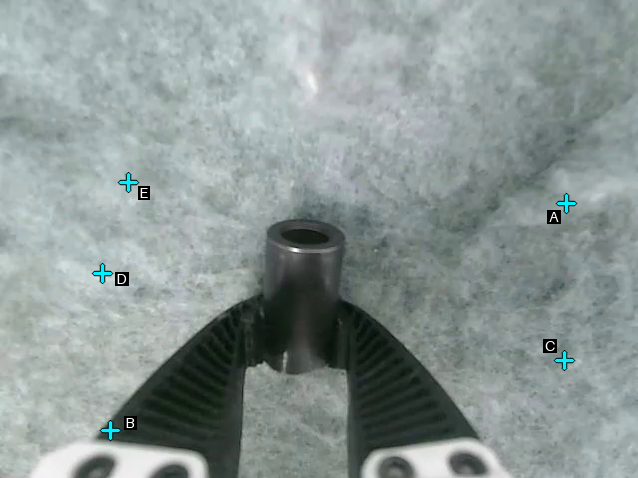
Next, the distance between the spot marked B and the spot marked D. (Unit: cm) That's roughly 5.1 centimetres.
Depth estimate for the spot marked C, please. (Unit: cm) It's roughly 13.2 centimetres from the lens.
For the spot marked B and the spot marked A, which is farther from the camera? The farther one is the spot marked A.
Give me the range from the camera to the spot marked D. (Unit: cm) 11.8 centimetres, roughly.
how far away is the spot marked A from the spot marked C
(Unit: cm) Around 4.7 centimetres.
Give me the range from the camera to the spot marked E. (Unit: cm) It's about 11.2 centimetres away.
